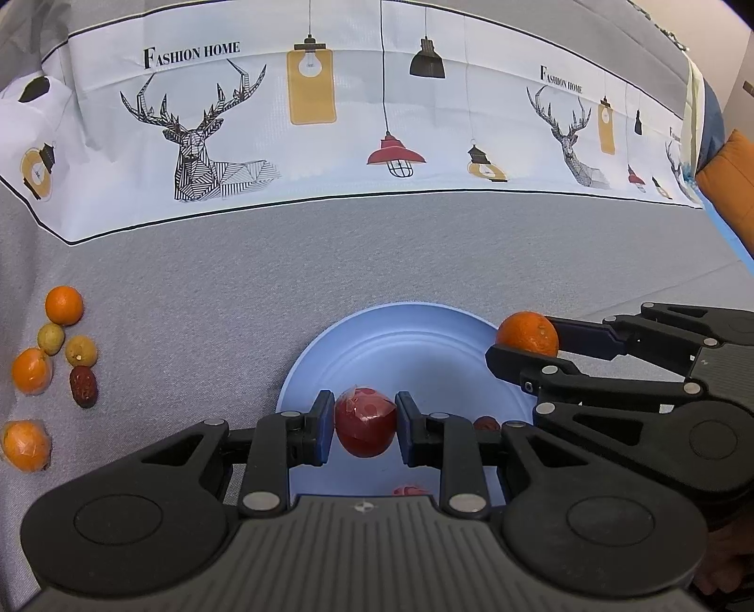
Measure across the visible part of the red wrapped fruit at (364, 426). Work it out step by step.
True span ≈ 3.0 cm
Edge pixels: (363, 458), (367, 387)
Apparent span = √((367 - 363)² + (458 - 387)²) = 71 px
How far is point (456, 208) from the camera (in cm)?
39.5
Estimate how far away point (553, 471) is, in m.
0.063
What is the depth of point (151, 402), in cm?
21.2
